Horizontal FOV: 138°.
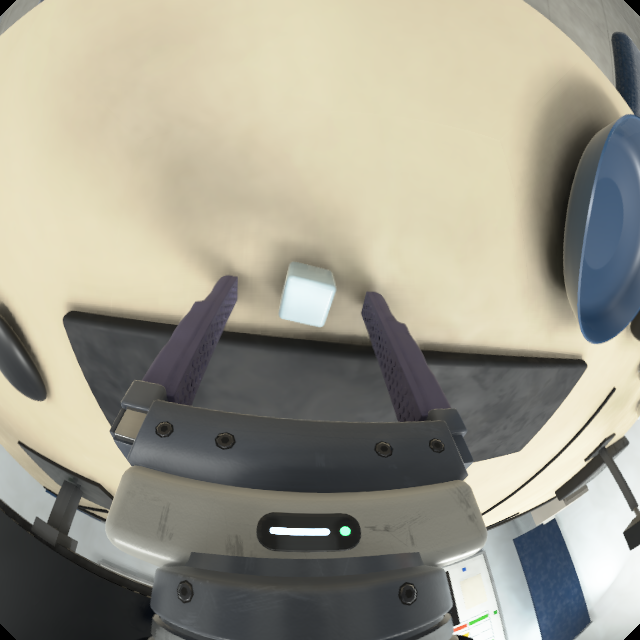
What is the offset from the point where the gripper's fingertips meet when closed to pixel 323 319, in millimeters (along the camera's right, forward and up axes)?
(14, -13, -16)

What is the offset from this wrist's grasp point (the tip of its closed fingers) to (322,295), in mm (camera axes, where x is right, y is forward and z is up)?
(13, -22, -2)

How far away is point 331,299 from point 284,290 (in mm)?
27

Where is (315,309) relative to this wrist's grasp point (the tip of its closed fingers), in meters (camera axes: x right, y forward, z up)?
(0.009, -0.017, -0.010)

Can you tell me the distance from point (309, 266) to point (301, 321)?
0.034 meters

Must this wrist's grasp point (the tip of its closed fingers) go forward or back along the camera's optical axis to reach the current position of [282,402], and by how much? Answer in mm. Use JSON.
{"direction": "forward", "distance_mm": 36}

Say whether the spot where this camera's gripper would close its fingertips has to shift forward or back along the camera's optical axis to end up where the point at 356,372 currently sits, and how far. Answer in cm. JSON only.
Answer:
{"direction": "forward", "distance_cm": 2.3}

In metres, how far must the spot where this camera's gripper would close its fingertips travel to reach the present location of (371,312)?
0.046

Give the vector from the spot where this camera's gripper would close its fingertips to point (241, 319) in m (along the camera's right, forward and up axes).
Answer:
(-0.044, 0.016, -0.015)

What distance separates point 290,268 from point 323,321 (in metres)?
0.036

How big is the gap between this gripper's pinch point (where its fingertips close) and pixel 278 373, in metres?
0.060

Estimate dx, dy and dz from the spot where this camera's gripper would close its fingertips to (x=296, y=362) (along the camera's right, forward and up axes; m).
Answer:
(-0.004, 0.015, -0.045)

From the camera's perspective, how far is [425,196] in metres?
0.144

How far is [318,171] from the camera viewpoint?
0.135 m

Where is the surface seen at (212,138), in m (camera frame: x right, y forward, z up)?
(-0.062, 0.120, 0.104)

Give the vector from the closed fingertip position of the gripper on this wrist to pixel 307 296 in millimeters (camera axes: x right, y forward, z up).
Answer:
(5, -22, -3)

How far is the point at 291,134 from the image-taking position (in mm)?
123

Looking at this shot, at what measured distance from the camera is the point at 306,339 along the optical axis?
0.194 meters

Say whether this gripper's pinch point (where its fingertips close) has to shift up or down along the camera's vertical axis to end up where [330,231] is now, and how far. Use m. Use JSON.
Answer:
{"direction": "up", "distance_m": 0.038}

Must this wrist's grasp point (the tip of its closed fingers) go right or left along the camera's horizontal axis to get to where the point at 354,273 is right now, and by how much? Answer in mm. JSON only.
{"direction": "right", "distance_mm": 34}
